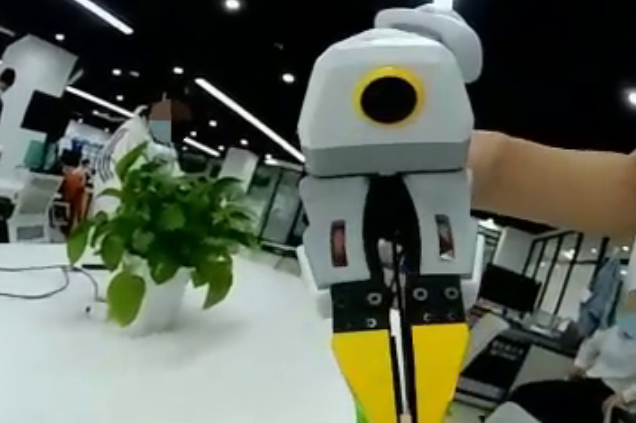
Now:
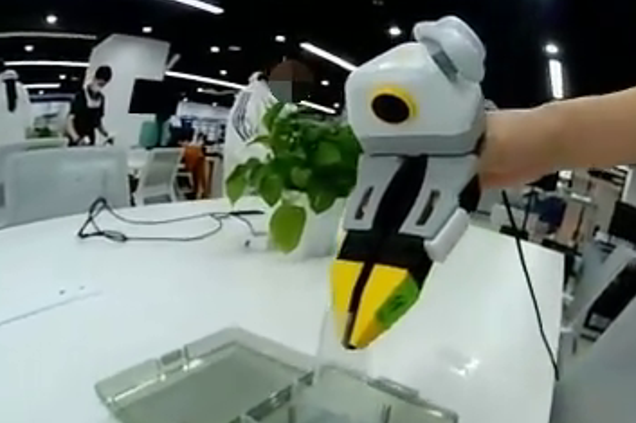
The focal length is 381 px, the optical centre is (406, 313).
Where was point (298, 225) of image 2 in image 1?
[136, 296]
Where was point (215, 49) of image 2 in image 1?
[116, 71]
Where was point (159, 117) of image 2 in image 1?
[48, 138]
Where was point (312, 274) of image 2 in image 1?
[147, 354]
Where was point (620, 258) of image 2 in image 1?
[492, 323]
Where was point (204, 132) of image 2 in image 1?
[90, 159]
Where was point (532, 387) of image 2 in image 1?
out of view
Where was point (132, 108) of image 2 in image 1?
[24, 123]
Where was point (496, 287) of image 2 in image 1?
hidden
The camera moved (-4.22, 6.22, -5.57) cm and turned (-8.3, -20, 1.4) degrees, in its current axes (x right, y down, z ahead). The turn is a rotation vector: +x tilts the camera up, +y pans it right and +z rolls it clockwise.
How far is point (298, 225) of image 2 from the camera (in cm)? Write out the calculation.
In image 1: (136, 296)
Lens distortion: too large to triangulate
Depth by eye ≈ 67.0 cm
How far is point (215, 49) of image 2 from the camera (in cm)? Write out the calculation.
In image 1: (116, 71)
Lens distortion: too large to triangulate
Depth by eye ≈ 398.4 cm
